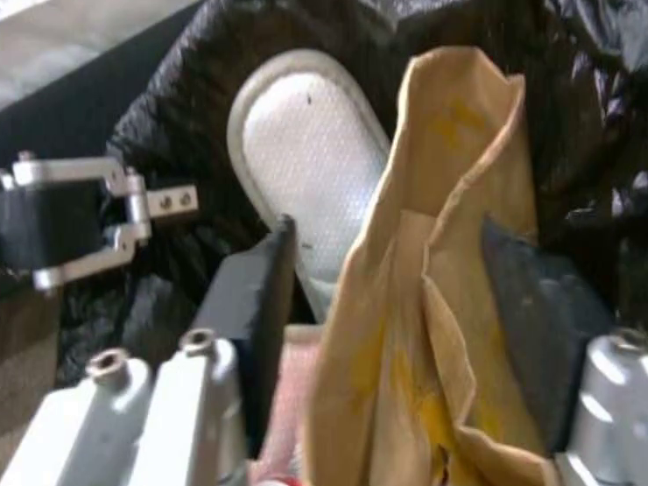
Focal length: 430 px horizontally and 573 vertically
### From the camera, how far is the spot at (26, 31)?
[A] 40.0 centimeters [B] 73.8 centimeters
A

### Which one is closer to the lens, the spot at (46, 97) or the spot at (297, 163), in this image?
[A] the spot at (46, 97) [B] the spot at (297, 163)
B

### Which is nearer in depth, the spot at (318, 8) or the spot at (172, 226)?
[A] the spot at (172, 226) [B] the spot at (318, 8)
B

